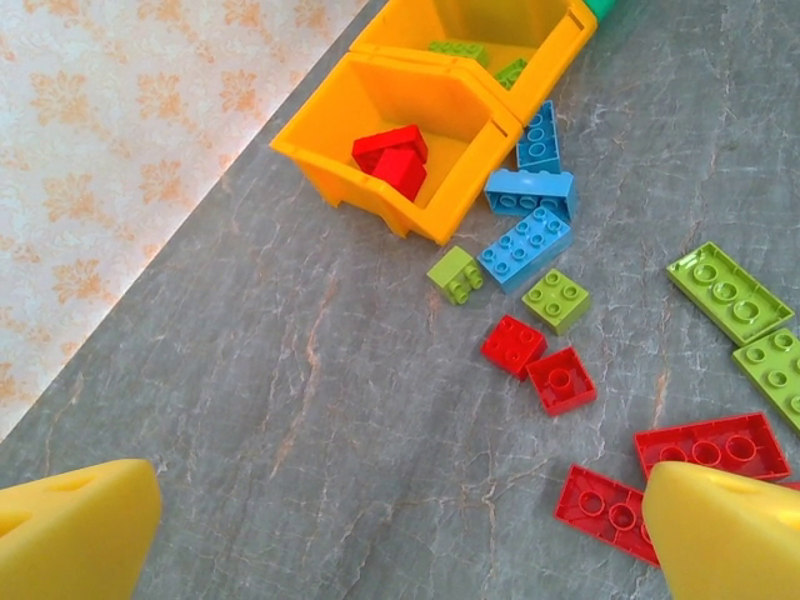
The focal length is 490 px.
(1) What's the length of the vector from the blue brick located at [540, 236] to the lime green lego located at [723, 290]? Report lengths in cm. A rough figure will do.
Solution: roughly 12 centimeters
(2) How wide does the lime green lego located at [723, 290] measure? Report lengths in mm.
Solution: roughly 35 millimeters
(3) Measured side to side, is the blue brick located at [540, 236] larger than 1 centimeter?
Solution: yes
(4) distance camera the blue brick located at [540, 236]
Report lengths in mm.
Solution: roughly 350 millimeters
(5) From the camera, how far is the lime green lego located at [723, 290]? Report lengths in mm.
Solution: roughly 300 millimeters
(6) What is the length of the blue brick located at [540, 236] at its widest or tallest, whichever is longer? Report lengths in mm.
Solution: roughly 64 millimeters
